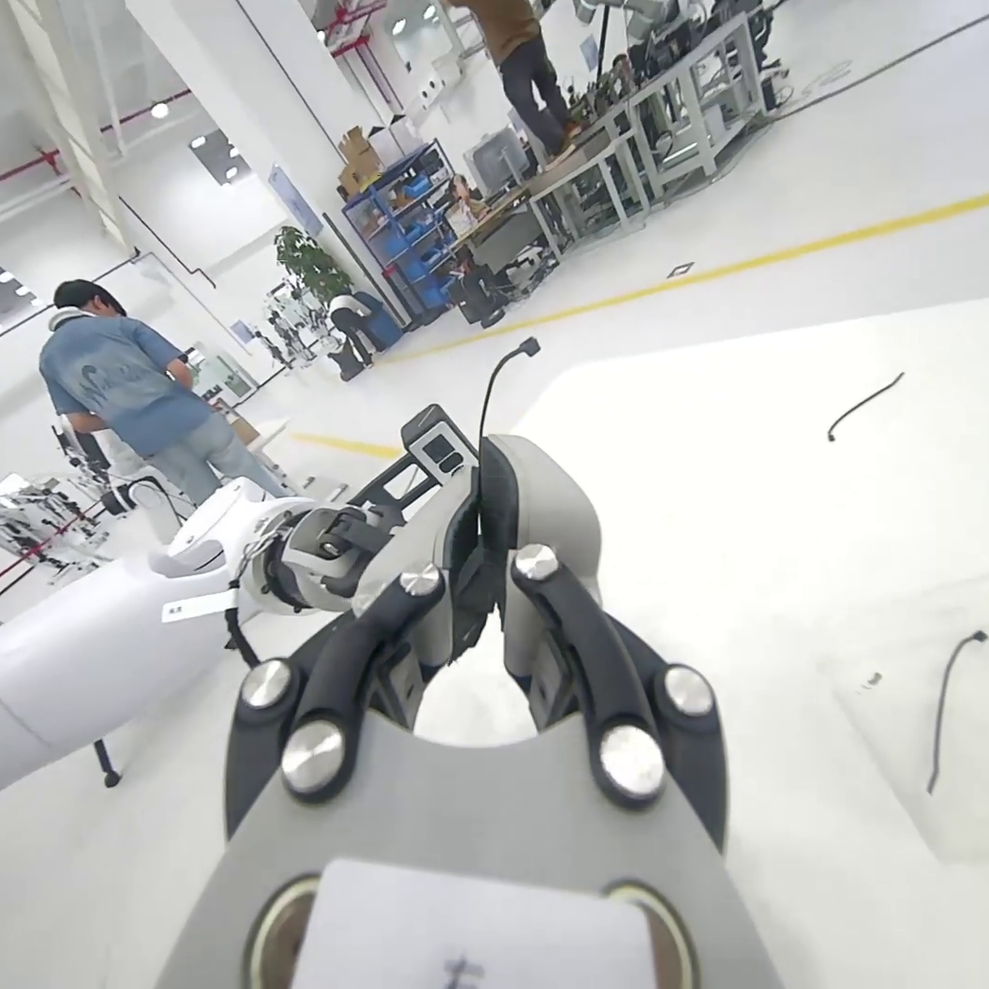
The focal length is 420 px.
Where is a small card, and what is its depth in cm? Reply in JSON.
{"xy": [385, 925], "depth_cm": 4.4}
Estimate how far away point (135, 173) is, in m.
5.428
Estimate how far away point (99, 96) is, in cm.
473.2
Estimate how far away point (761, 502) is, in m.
0.354
